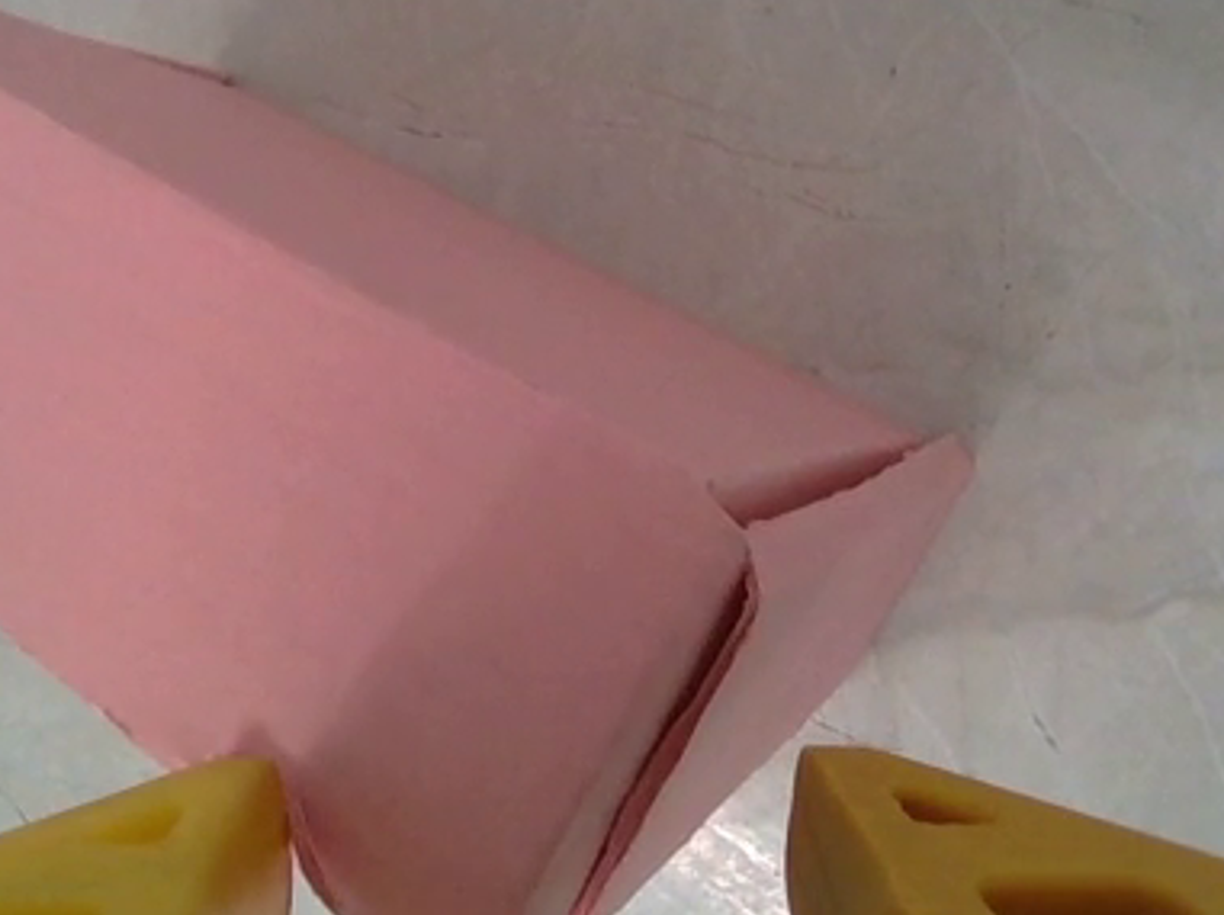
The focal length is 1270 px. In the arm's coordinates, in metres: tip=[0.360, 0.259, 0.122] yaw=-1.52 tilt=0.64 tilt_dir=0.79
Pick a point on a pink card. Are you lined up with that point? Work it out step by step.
Pink card: at (332, 479)
Spot straight below the gripper: (535, 823)
Error right in the picture ~ -0.020 m
Error up in the picture ~ 0.024 m
Picture right, in the arm's axes = (cos(yaw), sin(yaw)) = (cos(-1.52), sin(-1.52)) = (0.051, -0.999)
Picture up, in the arm's axes = (-sin(yaw), cos(yaw)) = (0.999, 0.051)
Move = error right * picture right + error up * picture up = -0.020 * (0.051, -0.999) + 0.024 * (0.999, 0.051) = (0.023, 0.021) m
Target = tip + move = (0.360, 0.259) + (0.023, 0.021) = (0.383, 0.280) m
Length of the move = sqrt(0.023**2 + 0.021**2) = 0.031 m
Lined up (within 0.02 m)? 0.031 >= 0.02, so no
